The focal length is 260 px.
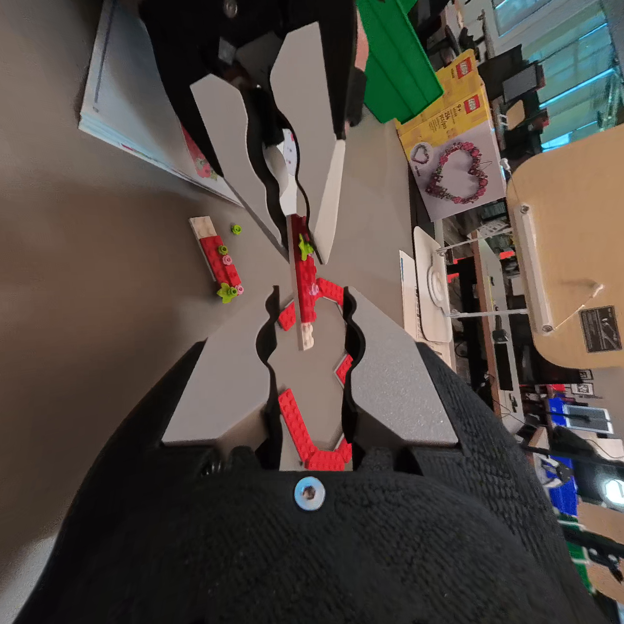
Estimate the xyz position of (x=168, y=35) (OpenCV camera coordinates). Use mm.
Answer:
(-63, -122, 115)

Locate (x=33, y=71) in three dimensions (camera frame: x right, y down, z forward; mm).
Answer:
(-151, -130, 141)

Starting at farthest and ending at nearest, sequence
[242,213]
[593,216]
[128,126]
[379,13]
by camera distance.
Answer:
[593,216] → [379,13] → [242,213] → [128,126]

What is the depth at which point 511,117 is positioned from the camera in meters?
3.75

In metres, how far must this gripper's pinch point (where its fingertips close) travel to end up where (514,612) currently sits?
0.13

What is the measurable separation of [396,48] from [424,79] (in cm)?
6.8

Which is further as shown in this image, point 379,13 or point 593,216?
point 593,216

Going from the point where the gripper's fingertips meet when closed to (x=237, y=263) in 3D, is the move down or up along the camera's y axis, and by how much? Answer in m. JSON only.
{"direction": "up", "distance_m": 0.027}

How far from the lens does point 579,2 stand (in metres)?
4.58

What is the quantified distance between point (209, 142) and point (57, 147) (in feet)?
0.29

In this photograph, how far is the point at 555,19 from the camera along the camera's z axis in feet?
15.61

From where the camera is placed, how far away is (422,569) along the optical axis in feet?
0.14

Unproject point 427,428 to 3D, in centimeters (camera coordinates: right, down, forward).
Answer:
(2.9, 2.9, 6.6)

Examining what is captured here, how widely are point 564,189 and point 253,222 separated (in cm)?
47.2

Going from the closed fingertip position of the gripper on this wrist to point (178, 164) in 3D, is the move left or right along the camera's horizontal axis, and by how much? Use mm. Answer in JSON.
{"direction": "left", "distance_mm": 97}

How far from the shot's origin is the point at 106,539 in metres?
0.05

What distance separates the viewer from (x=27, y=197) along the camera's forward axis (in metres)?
0.13

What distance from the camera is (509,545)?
0.04m

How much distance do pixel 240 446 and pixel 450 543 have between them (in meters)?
0.04

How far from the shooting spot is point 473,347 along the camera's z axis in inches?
63.56

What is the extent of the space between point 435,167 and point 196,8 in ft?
1.76

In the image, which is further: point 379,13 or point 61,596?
point 379,13

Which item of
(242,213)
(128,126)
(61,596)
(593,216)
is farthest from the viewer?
(593,216)

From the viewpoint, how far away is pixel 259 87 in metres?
0.14

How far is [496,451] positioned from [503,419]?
1.75 meters

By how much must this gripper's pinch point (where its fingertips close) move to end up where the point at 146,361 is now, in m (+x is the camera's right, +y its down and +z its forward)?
(-0.102, 0.044, 0.008)

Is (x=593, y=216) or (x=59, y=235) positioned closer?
(x=59, y=235)
